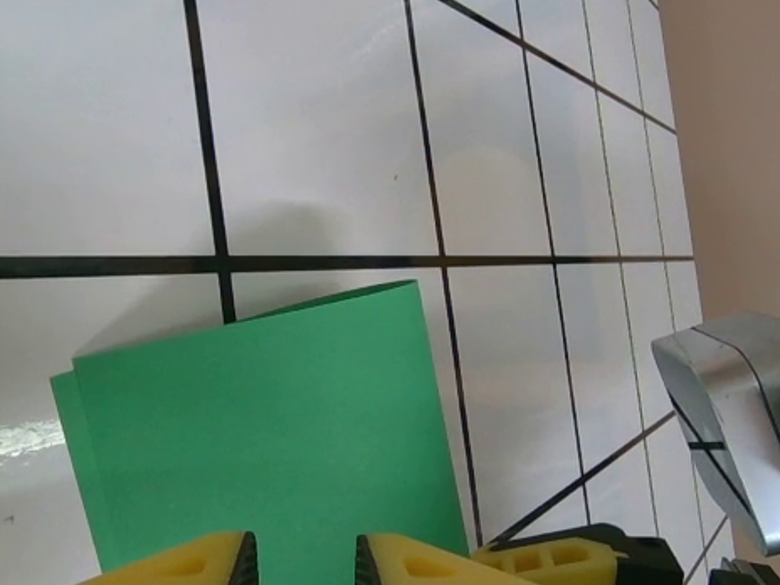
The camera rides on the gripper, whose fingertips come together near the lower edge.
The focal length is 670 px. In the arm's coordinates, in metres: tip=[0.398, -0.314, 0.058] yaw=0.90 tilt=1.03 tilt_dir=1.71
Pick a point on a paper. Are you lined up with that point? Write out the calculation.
Paper: pixel (269, 421)
Spot straight below the gripper: (121, 538)
Offset right in the picture ≈ 0.023 m
Offset up in the picture ≈ 0.022 m
Picture right, in the arm's axes = (cos(yaw), sin(yaw)) = (cos(0.90), sin(0.90)) = (0.622, 0.783)
Picture up, in the arm's axes = (-sin(yaw), cos(yaw)) = (-0.783, 0.622)
Move = offset right * picture right + offset up * picture up = 0.023 * (0.622, 0.783) + 0.022 * (-0.783, 0.622) = (-0.003, 0.032) m
Goal = tip + move = (0.398, -0.314) + (-0.003, 0.032) = (0.395, -0.282) m
Length of the move = sqrt((-0.003)^2 + 0.032^2) = 0.032 m
Lined up (within 0.02 m)? 0.032 >= 0.02, so no
